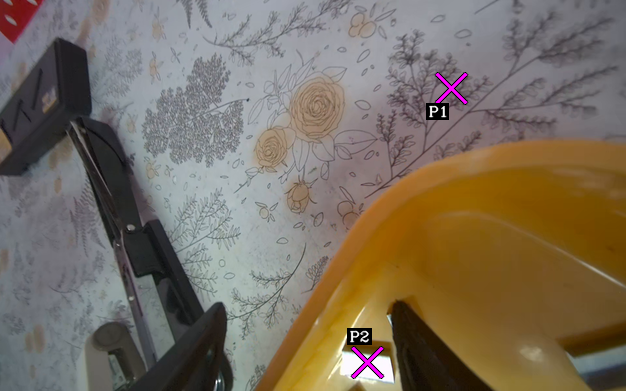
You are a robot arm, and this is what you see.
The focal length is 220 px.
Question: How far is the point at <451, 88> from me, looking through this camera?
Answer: 11.3 cm

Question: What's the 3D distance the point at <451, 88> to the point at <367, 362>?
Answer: 14.1 cm

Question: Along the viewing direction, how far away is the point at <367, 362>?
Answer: 11.7 cm

